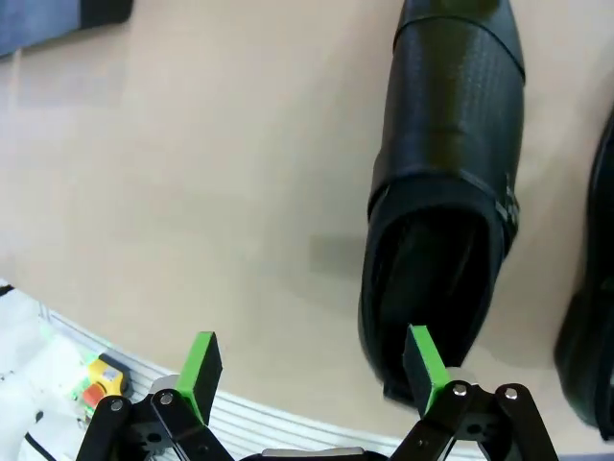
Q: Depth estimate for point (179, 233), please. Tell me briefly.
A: It's 290 mm away.
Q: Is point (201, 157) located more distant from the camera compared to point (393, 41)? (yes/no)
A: Yes.
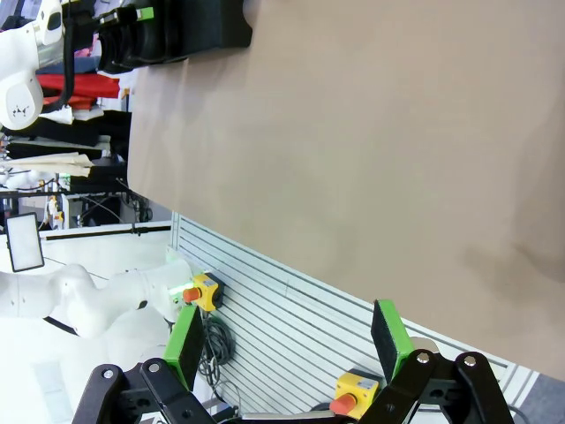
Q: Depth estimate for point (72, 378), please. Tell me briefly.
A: It's 1638 mm away.
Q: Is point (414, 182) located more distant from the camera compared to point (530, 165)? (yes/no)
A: Yes.
